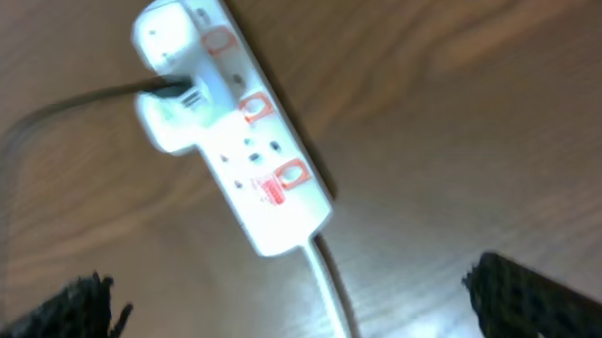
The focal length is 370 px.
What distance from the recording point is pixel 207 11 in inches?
9.91

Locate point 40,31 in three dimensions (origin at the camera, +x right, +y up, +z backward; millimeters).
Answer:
(-239, 126, -313)

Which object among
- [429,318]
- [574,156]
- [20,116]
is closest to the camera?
[574,156]

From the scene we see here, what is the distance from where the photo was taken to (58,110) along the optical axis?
1.057 ft

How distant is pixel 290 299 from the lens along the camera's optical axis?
30.5cm

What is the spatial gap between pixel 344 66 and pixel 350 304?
0.606 ft

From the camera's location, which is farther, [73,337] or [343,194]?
[343,194]

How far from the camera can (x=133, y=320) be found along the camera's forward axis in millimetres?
348

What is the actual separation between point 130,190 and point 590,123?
35.0 cm

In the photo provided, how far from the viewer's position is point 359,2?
0.833 feet

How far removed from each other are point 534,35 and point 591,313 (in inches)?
8.92

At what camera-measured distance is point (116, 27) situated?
0.296m

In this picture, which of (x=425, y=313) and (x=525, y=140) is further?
(x=425, y=313)

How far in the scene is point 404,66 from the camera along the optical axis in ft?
0.838

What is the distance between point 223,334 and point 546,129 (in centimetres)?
29.9

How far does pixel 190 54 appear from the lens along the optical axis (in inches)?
10.04

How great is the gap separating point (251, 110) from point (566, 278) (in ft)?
0.795

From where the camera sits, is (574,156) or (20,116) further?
(20,116)

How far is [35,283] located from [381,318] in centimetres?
35.6

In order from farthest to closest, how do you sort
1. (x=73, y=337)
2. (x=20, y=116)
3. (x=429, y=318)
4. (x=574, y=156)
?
(x=20, y=116) > (x=429, y=318) > (x=574, y=156) > (x=73, y=337)

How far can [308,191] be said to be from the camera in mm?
262

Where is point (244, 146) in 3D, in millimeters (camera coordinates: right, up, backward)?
(-41, 17, -262)

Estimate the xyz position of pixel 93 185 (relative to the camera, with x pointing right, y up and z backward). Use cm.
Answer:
(-19.6, -1.5, -33.0)
